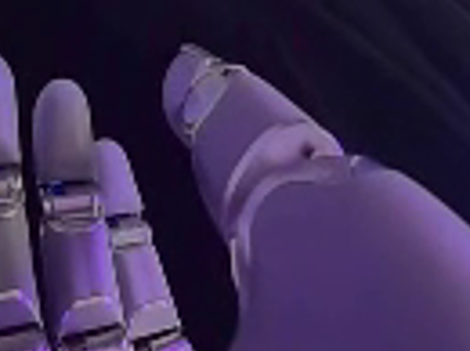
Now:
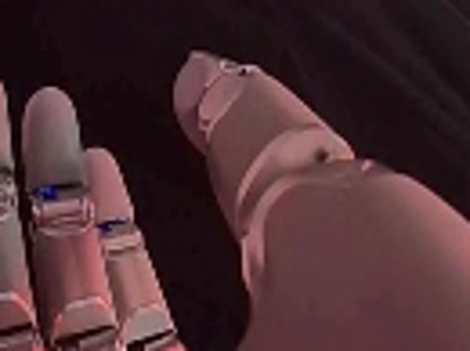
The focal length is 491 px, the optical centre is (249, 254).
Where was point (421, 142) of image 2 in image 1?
[407, 126]
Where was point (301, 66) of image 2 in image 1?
[286, 51]
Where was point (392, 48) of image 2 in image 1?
[378, 32]
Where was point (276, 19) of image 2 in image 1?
[260, 4]
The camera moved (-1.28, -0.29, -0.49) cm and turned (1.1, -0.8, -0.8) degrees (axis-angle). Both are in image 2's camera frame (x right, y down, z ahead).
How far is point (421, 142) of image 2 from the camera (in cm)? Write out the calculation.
Match in image 1: (407, 126)
Lens distortion: too large to triangulate
Estimated depth: about 97.2 cm
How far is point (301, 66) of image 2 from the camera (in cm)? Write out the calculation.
Match in image 1: (286, 51)
Lens distortion: too large to triangulate
Estimated depth: about 88.4 cm
